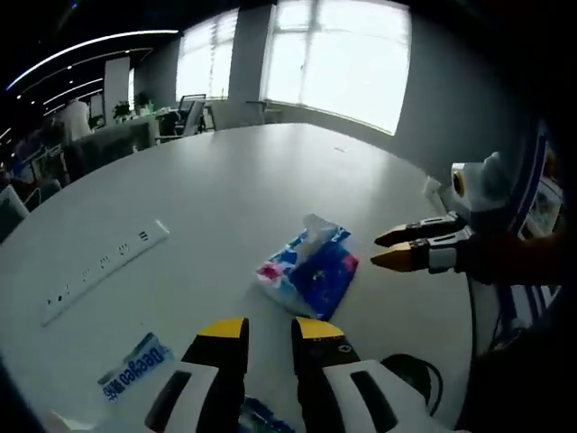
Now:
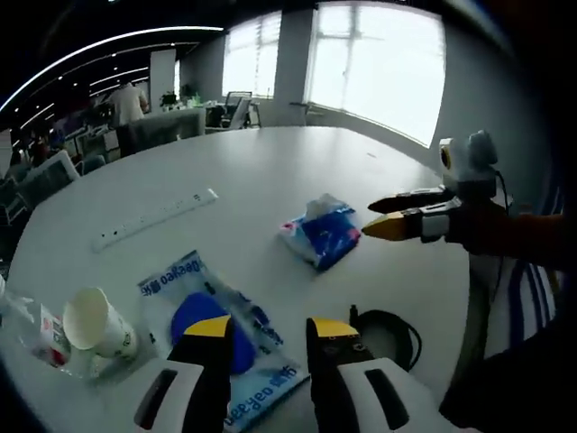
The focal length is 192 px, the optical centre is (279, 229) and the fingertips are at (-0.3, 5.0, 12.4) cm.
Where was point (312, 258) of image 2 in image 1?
[306, 312]
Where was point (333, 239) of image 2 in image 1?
[330, 279]
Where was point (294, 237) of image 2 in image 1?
[279, 289]
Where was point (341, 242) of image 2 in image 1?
[339, 280]
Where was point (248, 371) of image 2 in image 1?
out of view
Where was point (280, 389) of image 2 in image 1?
out of view
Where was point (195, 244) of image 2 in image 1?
[150, 310]
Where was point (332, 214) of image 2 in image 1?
[325, 246]
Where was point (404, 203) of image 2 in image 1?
[413, 234]
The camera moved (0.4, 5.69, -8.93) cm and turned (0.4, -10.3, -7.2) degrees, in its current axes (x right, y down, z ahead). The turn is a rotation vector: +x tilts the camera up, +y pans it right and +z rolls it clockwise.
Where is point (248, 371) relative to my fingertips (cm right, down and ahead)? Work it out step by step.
In image 1: out of view, so can't triangulate
Depth by eye ≈ 16.0 cm
Right of the camera ≈ -3.3 cm
Down from the camera ≈ 15.0 cm
From the fingertips = (right, down, depth) - fingertips = (-3.3, 15.0, 16.0) - (-0.3, 5.0, 12.4) = (-3.0, 10.0, 3.6) cm
Would the fingertips close on that exact spot? no
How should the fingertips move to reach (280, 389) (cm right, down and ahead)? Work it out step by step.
In image 1: out of view, so can't triangulate
Depth by eye ≈ 13.7 cm
Right of the camera ≈ 0.1 cm
Down from the camera ≈ 15.5 cm
From the fingertips = (right, down, depth) - fingertips = (0.1, 15.5, 13.7) - (-0.3, 5.0, 12.4) = (0.4, 10.5, 1.3) cm
Would the fingertips close on that exact spot? no
